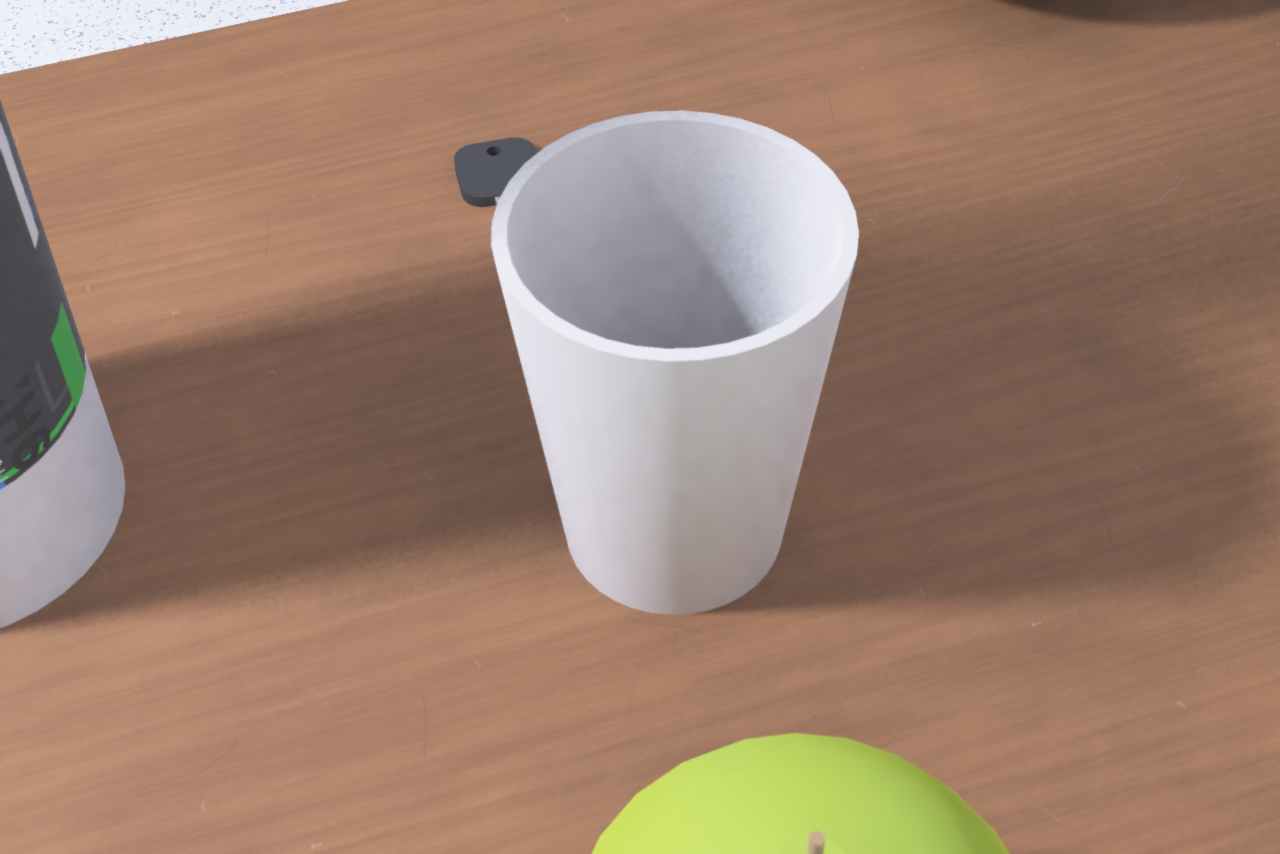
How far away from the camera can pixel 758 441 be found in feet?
1.22

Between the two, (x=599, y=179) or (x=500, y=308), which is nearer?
(x=599, y=179)

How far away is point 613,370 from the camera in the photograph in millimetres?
347

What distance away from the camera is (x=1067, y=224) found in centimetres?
50.0

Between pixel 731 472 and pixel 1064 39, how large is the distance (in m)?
0.24

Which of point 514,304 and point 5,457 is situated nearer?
point 514,304

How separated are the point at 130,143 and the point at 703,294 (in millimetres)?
198

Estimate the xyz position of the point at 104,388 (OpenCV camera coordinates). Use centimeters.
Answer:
(-13.2, -0.9, 46.5)

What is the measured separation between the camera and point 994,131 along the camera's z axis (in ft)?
1.73

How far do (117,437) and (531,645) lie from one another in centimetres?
11.9

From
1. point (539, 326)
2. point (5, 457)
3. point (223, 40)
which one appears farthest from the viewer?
point (223, 40)

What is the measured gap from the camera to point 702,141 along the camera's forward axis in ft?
1.28

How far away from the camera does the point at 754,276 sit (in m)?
0.41

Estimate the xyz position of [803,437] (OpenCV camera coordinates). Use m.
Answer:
(0.034, 0.002, 0.389)

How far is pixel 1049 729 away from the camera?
1.303 ft

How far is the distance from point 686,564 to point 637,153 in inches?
3.42

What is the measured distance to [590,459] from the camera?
0.38 m
